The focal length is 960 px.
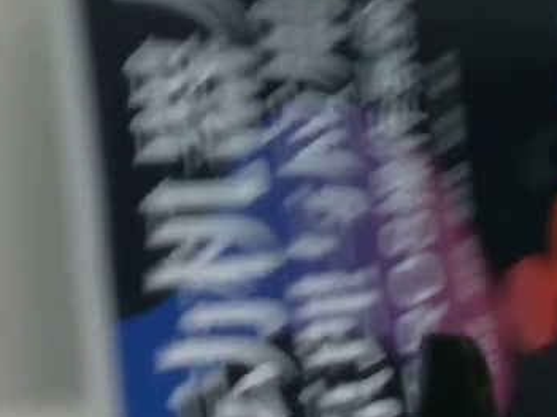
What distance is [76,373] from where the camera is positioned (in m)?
0.30

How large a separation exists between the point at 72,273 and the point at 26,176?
3.3 centimetres

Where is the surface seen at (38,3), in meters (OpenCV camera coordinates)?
(-0.078, -0.067, 0.315)

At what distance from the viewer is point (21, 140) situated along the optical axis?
304 millimetres

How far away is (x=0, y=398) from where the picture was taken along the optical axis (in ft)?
0.94

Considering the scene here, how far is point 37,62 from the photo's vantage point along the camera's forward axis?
31.1 cm

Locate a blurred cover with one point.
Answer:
(449, 240)

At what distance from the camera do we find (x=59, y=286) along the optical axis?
300 millimetres

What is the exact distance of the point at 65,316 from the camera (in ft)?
0.98

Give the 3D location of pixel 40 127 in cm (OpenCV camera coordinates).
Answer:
(-7.6, -2.6, 30.8)

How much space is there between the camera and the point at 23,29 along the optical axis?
31.1 centimetres

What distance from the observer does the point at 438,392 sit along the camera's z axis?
0.313 feet
